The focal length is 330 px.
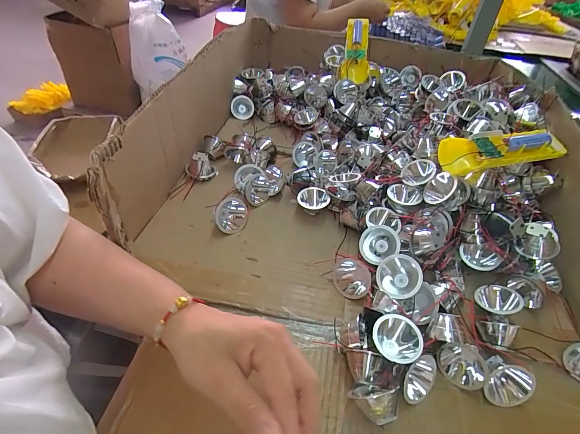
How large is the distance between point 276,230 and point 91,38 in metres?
1.155

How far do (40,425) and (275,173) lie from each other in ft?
1.125

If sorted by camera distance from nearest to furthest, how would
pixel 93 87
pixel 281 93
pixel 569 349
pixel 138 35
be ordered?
pixel 569 349 < pixel 281 93 < pixel 138 35 < pixel 93 87

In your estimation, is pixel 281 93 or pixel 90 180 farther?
pixel 281 93

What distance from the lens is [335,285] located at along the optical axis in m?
0.368

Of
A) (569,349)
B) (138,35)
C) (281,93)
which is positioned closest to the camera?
(569,349)

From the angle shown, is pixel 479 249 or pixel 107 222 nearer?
pixel 107 222

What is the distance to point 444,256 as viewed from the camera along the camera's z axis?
37.8 centimetres

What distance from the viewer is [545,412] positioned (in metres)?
0.281

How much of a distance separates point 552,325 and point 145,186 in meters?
0.465

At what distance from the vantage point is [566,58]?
85.9 centimetres

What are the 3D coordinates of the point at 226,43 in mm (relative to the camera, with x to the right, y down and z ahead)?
(-93, -258, 497)

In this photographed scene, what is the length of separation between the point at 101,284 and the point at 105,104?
1.349 metres

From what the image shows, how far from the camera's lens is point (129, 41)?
1.168 m

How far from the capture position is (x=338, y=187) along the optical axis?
17.43 inches

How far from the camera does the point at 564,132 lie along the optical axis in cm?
39.3

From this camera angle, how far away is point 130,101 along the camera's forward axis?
132.6 cm

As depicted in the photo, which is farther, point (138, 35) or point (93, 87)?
point (93, 87)

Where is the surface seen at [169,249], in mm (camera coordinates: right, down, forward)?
(-134, 36, 378)

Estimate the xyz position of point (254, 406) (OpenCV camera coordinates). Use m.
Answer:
(-0.022, 0.117, 0.206)

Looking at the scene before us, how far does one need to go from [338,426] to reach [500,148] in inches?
12.88

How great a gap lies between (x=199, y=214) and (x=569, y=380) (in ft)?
1.391

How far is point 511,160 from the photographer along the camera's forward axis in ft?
1.186
